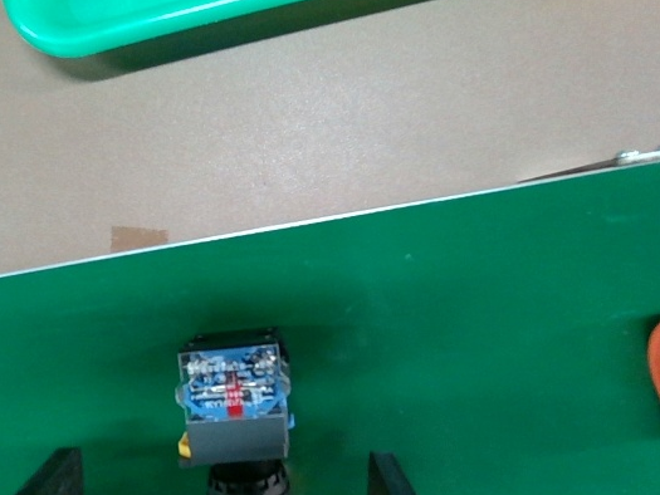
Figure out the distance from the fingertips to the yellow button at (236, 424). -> 2.4 cm
